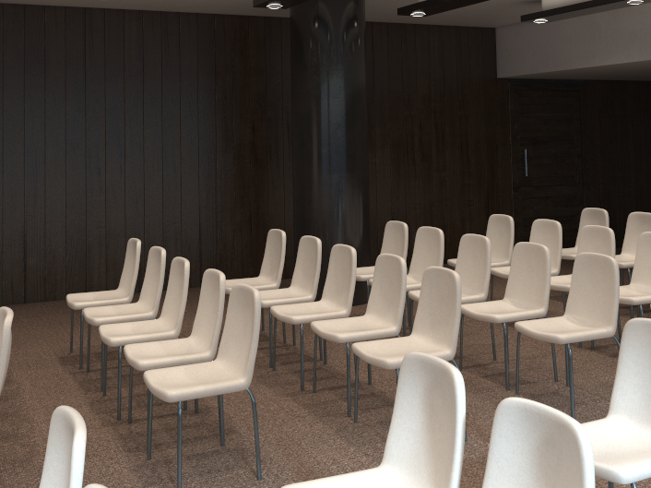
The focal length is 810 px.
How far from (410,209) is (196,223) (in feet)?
9.47

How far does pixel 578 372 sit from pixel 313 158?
10.8ft

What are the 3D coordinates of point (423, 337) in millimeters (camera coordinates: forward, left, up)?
(4998, -576, -534)

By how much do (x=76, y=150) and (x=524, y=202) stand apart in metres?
6.19

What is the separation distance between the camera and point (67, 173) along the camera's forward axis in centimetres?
857

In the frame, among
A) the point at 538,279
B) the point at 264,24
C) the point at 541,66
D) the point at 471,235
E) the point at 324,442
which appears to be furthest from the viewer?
the point at 541,66

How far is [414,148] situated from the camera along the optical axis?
34.5ft

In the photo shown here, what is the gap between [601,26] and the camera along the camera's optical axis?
9.28 metres

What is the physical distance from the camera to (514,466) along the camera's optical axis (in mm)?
2557

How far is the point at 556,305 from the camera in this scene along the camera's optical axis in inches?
325

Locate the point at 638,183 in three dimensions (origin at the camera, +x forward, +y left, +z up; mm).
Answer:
(12372, -4673, 928)

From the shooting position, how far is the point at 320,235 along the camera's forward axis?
8.19m

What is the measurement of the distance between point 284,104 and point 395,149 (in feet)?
5.42

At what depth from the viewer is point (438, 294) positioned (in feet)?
16.3

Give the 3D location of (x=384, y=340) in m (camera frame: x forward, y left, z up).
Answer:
(4.97, -0.34, -0.55)

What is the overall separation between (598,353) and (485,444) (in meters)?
2.19

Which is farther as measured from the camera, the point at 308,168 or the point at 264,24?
the point at 264,24

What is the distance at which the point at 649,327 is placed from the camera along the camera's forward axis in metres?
3.54

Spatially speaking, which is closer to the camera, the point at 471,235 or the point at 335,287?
the point at 335,287

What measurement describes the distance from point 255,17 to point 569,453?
7832 mm

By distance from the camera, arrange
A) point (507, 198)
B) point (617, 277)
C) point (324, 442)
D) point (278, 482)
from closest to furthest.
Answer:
point (278, 482)
point (324, 442)
point (617, 277)
point (507, 198)

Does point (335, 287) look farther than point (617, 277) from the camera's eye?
Yes

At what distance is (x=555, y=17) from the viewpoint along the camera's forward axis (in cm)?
855
